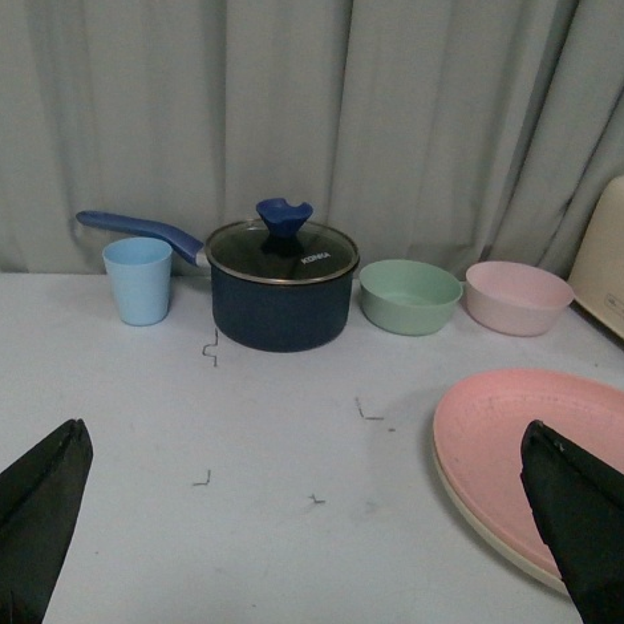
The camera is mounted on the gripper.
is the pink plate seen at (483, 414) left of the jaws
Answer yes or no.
no
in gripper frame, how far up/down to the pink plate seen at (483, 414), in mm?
The gripper should go 244 millimetres down.
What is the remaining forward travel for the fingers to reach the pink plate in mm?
Estimated 284 millimetres.
